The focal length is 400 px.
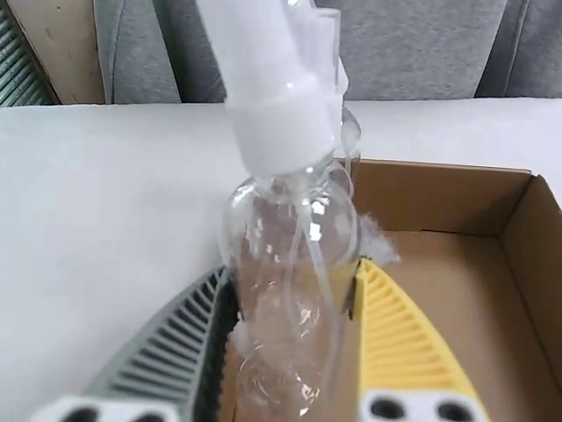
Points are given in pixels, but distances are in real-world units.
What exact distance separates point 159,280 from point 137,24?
0.286 m

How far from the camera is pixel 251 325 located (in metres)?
0.126

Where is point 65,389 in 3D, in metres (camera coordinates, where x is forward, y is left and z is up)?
(0.231, 0.126, -0.102)

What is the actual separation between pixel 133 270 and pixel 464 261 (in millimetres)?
238

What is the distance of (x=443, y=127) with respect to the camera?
1.334 ft

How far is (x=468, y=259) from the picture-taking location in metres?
0.276

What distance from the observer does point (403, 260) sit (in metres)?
0.278

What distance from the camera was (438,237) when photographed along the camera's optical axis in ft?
0.957

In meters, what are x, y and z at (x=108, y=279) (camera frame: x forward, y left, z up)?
(0.289, 0.127, -0.048)

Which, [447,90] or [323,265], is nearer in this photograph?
[323,265]

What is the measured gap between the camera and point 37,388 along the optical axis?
0.232 m

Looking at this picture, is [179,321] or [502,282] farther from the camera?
[502,282]

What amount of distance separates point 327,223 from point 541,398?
17.7 cm

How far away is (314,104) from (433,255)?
0.697 feet

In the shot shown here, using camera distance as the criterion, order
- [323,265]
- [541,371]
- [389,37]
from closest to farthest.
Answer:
[323,265], [541,371], [389,37]

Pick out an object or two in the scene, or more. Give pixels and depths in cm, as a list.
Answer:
- bottle (294,229): 11.4 cm

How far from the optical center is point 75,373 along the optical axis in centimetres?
23.8

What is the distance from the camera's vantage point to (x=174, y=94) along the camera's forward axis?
47.3 centimetres
